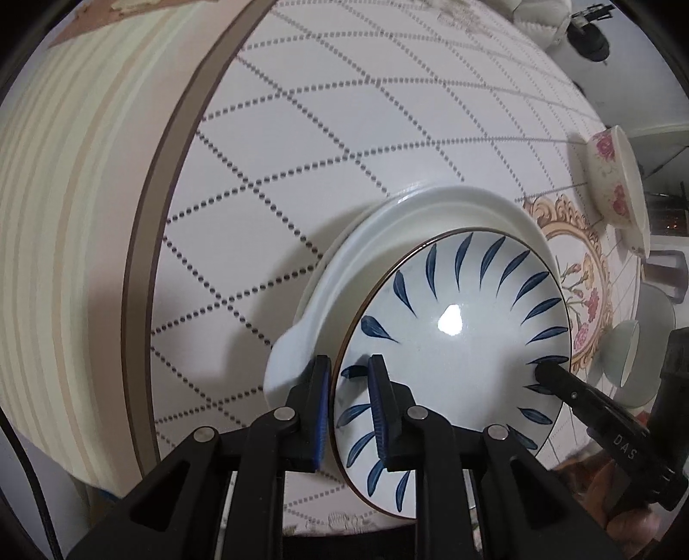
1. what's the real distance the surface at (290, 241) to the surface at (240, 245)
Options: 0.028 m | 0.059 m | 0.006 m | 0.013 m
0.028 m
2. the depth at the surface at (166, 409)?
Options: 0.133 m | 0.246 m | 0.071 m
0.133 m
3. how far away is the surface at (290, 241) from the camera in this shot
Options: 0.065 m | 0.142 m | 0.310 m
0.142 m
